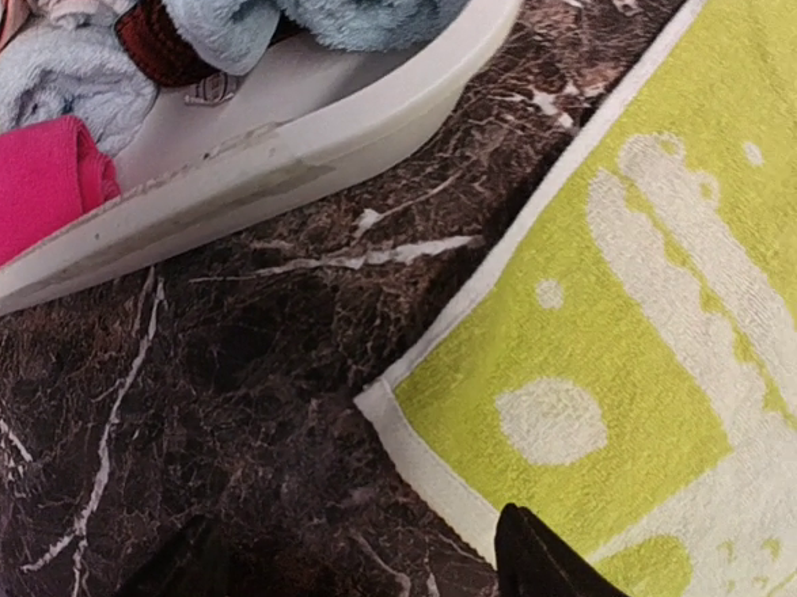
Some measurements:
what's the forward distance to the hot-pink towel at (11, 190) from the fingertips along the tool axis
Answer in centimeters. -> Counting only the direction the gripper points, the hot-pink towel at (11, 190) is ahead of the jaw tips by 7.7cm.
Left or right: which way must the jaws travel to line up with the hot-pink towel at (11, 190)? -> The side of the gripper that the hot-pink towel at (11, 190) is on is the left.
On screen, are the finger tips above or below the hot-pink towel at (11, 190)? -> The finger tips appear below the hot-pink towel at (11, 190) in the frame.
